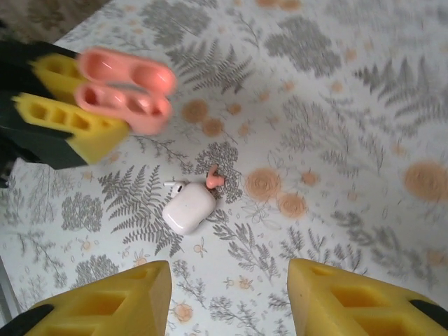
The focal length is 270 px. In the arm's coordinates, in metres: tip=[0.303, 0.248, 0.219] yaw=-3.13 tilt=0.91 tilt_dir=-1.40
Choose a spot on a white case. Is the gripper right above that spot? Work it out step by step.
White case: at (188, 209)
Going straight down, the gripper lands at: (268, 291)
Error right in the image ≈ -0.081 m
Error up in the image ≈ 0.086 m
Image right, in the arm's axes = (cos(yaw), sin(yaw)) = (cos(-3.13), sin(-3.13)) = (-1.000, -0.012)
Image up, in the arm's axes = (-sin(yaw), cos(yaw)) = (0.012, -1.000)
Move = error right · image right + error up · image up = -0.081 · (-1.000, -0.012) + 0.086 · (0.012, -1.000) = (0.082, -0.085) m
Goal = tip + move = (0.303, 0.248) + (0.082, -0.085) = (0.385, 0.163) m
Distance to move = √(0.082² + (-0.085)²) = 0.118 m
Lined up (within 0.02 m)? 0.118 ≥ 0.02, so no
